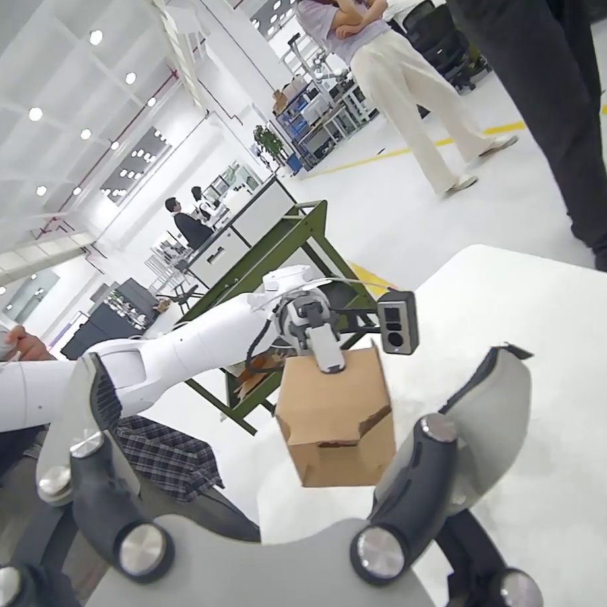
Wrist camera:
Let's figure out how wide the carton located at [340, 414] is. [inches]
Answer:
My estimate is 3.2 in.
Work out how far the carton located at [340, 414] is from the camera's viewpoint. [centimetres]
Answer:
22.3 cm or so.
